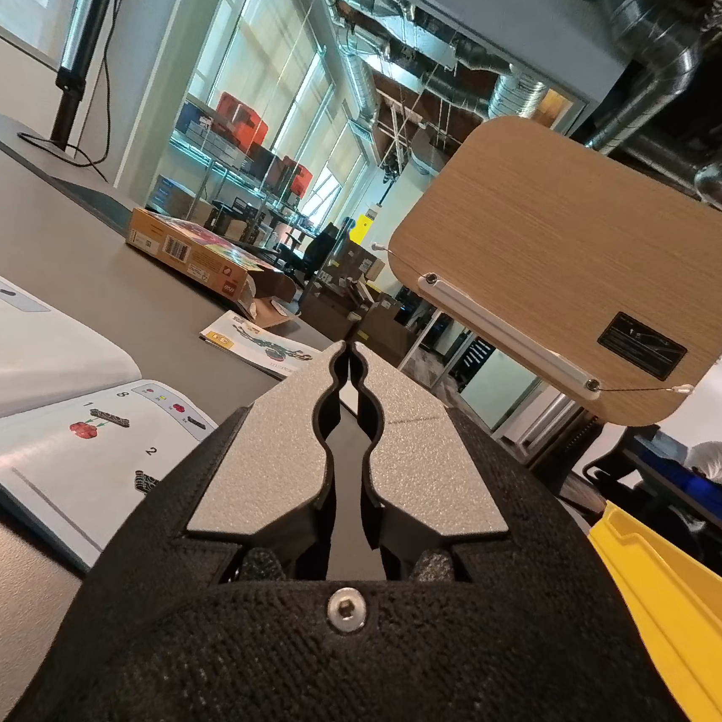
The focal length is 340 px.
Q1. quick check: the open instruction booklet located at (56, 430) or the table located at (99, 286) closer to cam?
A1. The open instruction booklet.

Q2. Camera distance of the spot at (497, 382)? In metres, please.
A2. Roughly 4.472 metres.

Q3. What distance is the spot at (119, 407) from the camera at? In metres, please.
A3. Roughly 0.183 metres.

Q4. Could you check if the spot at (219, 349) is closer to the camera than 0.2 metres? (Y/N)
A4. N.

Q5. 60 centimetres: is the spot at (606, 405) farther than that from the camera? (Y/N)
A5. N.

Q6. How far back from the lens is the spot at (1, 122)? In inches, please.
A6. Roughly 21.7 inches.

